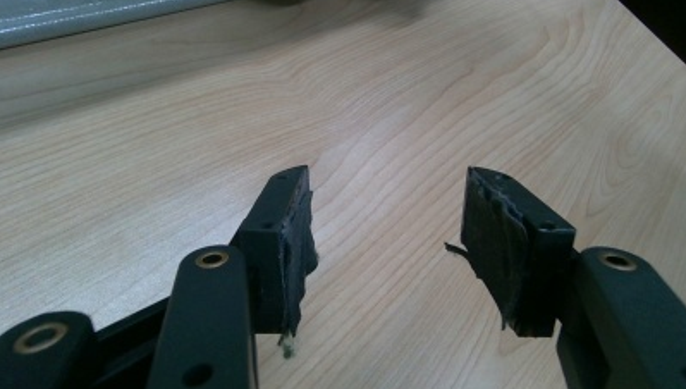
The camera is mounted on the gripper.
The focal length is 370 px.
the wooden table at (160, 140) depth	165 mm
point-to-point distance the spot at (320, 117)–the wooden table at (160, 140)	79 mm
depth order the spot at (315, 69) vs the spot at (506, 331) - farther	the spot at (315, 69)
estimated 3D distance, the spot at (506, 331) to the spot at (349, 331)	83 mm
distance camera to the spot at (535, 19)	345 mm
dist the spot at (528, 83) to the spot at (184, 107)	254 mm
